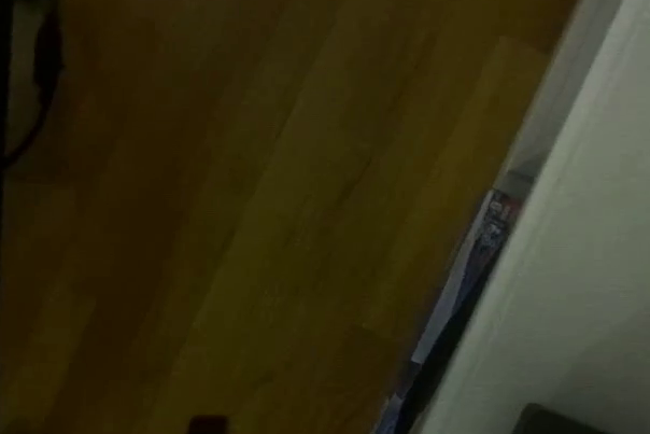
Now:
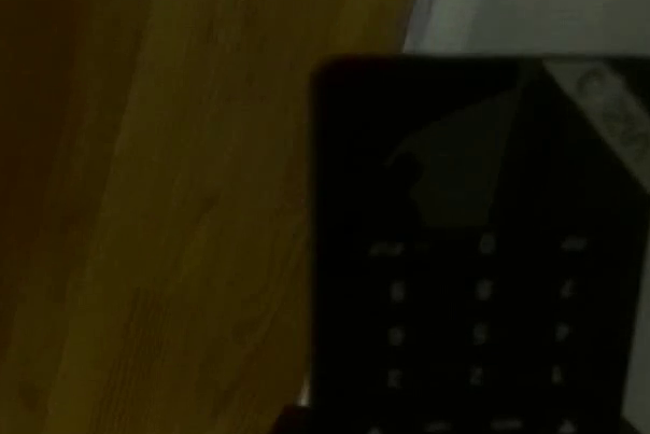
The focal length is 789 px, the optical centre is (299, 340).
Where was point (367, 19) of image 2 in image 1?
[418, 246]
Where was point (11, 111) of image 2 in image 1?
[114, 282]
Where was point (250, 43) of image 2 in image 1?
[319, 253]
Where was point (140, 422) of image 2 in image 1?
out of view
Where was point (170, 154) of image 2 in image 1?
[240, 332]
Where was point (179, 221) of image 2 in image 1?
[238, 388]
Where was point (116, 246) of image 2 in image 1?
[181, 403]
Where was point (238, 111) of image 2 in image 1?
[301, 305]
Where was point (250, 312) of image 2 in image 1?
out of view
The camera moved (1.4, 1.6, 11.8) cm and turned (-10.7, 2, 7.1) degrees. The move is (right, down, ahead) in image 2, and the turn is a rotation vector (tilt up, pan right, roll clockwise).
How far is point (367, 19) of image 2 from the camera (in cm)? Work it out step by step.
In image 1: (418, 246)
Lens distortion: small
Without the rotation = (418, 246) rotated by (10.7, -2, -7.1) degrees = (372, 79)
Shift in y = 79 - 19 = 60 px
Pixels from centre = 79 - 340 = -261 px
Depth = (focal length · move down - pixels from centre · move ahead) / shift = (789 · 1.6 - (-261) · 11.8) / 60 = (1262.4 - (-3079.8)) / 60 = 4342.2 / 60 = 72.4 cm
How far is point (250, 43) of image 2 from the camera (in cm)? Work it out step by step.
In image 1: (319, 253)
Lens distortion: small
Without the rotation = (319, 253) rotated by (10.7, -2, -7.1) degrees = (271, 99)
Shift in y = 99 - 43 = 56 px
Pixels from centre = 99 - 340 = -241 px
Depth = (focal length · move down - pixels from centre · move ahead) / shift = (789 · 1.6 - (-241) · 11.8) / 56 = (1262.4 - (-2843.8)) / 56 = 4106.2 / 56 = 73.3 cm
